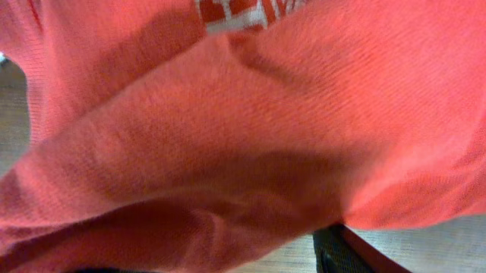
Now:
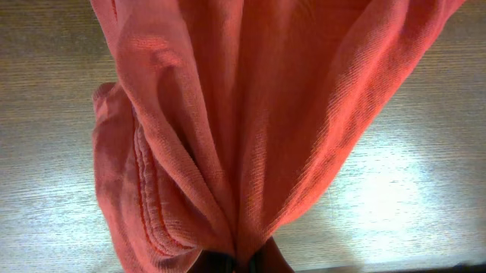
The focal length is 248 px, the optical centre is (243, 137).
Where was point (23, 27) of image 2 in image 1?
out of view
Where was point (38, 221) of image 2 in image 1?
out of view
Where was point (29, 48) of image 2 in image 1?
out of view
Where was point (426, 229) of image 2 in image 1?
out of view
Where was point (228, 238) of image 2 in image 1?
on the gripper
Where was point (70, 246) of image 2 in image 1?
out of view
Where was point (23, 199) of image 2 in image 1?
out of view
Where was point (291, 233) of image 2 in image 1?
out of view
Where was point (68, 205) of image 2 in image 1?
out of view
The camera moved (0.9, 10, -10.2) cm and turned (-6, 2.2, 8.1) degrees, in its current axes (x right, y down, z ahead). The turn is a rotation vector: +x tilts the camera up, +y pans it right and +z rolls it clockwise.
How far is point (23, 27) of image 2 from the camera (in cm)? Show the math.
In image 1: out of view, so can't triangulate
Estimated depth ≈ 19.1 cm
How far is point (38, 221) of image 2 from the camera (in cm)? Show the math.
In image 1: out of view, so can't triangulate
Estimated depth ≈ 24.1 cm
